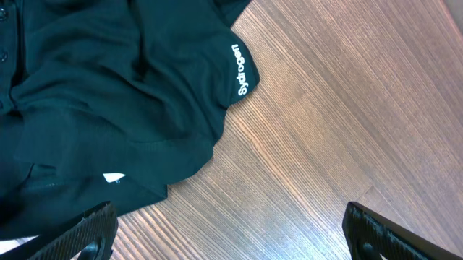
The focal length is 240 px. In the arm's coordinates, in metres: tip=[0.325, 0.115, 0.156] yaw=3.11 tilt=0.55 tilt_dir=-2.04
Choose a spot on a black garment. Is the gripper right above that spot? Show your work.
Black garment: pixel (127, 71)
Going straight down, the gripper lands at: (196, 170)
Error right in the image ≈ -0.060 m
Error up in the image ≈ 0.085 m
Image right, in the arm's axes = (cos(yaw), sin(yaw)) = (cos(3.11), sin(3.11)) = (-1.000, 0.032)
Image up, in the arm's axes = (-sin(yaw), cos(yaw)) = (-0.032, -1.000)
Move = error right * image right + error up * image up = -0.060 * (-1.000, 0.032) + 0.085 * (-0.032, -1.000) = (0.057, -0.087) m
New position = tip + move = (0.325, 0.115) + (0.057, -0.087) = (0.382, 0.028) m
Length of the move = sqrt(0.057^2 + (-0.087)^2) = 0.104 m
Lined up (within 0.02 m)? 0.104 >= 0.02, so no
